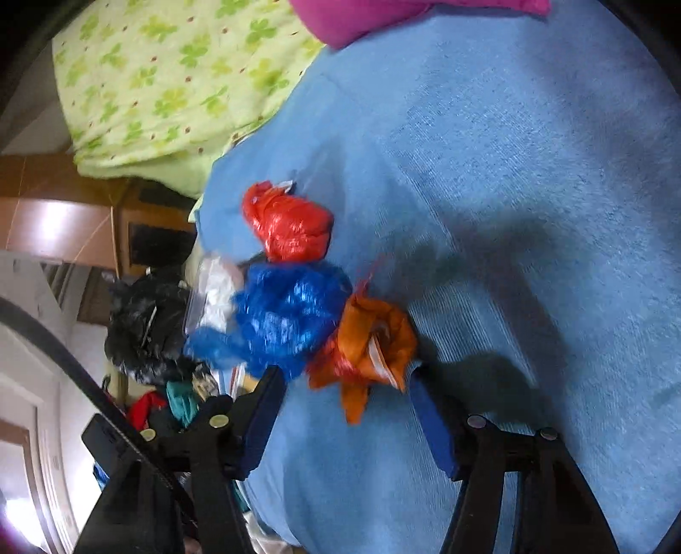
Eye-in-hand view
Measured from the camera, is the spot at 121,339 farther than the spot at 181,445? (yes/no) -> Yes
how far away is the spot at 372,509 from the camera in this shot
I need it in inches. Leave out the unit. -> 5
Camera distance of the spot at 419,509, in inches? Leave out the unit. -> 4
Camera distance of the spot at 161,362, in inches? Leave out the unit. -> 24
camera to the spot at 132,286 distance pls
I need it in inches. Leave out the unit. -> 33
